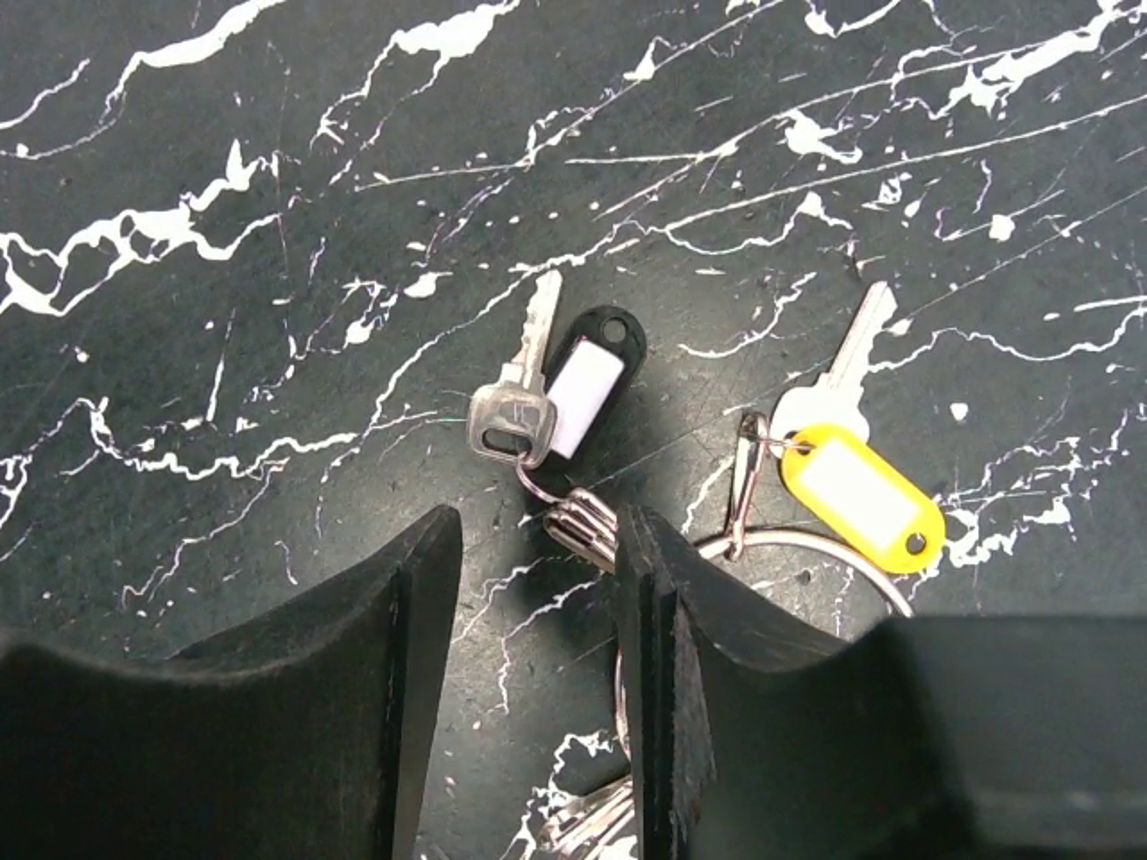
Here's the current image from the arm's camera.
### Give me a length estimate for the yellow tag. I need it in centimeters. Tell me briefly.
It measures roughly 4.9 centimeters.

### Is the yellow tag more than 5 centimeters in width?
No.

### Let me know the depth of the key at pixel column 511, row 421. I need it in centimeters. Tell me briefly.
It's about 18.9 centimeters away.

